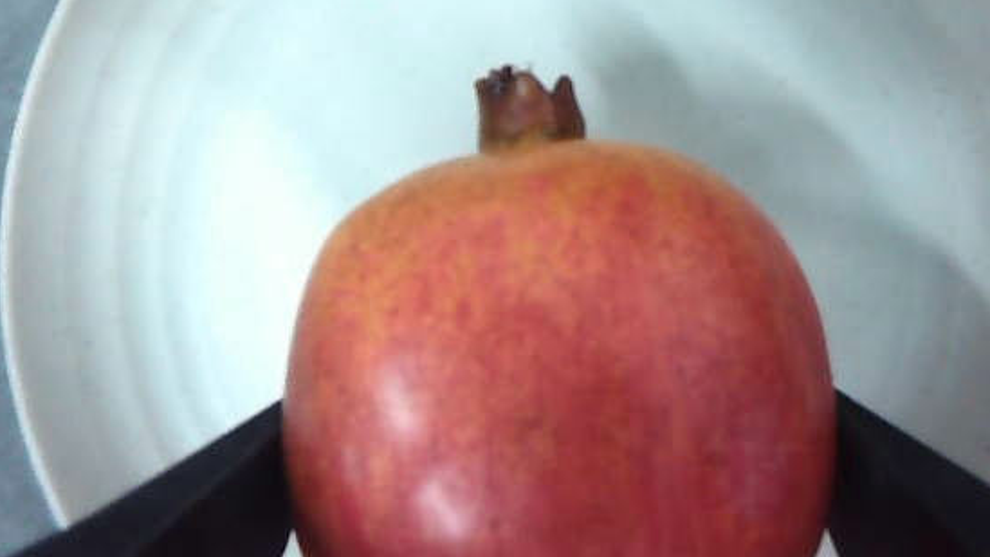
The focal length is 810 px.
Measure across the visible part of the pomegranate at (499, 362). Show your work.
Real span ≈ 6.5 cm
Edge pixels: (291, 362), (826, 362)
Apparent span = 826 − 291 = 535 px
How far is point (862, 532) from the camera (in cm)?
9.6
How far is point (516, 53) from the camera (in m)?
0.165
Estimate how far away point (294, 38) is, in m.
0.173
